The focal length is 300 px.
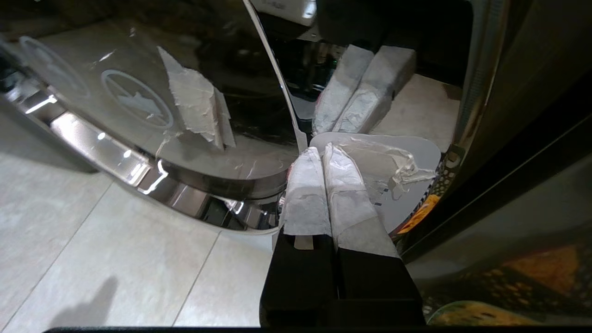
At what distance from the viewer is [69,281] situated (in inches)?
26.96

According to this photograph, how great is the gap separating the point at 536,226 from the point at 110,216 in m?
0.860

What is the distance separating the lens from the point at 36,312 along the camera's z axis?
0.654 m

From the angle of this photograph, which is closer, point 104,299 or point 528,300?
point 528,300

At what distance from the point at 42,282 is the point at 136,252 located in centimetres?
21.4

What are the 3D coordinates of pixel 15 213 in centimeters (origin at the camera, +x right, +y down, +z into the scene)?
(-74.2, 12.1, 78.1)

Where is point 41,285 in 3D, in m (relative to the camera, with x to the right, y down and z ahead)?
(-0.589, 0.272, 0.684)

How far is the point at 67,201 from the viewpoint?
2.595 ft

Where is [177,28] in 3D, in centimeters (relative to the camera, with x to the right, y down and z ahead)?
(-7.8, -9.1, 19.5)

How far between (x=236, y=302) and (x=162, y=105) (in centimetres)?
51.9

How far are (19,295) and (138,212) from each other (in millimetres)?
298

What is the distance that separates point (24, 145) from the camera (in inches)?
28.12

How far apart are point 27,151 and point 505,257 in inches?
39.74

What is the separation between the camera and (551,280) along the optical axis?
0.338 m

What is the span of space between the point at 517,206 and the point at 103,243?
0.831 m

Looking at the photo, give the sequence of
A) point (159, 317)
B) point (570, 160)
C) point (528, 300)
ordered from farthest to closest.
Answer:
point (159, 317) → point (528, 300) → point (570, 160)

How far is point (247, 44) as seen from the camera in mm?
191

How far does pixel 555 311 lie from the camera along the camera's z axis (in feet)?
1.285

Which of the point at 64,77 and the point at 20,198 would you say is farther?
the point at 20,198

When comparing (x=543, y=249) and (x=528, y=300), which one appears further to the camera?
(x=528, y=300)

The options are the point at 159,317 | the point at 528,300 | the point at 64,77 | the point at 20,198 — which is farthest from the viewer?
the point at 20,198

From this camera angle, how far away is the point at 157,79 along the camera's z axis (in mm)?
249

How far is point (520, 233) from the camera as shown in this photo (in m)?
0.298
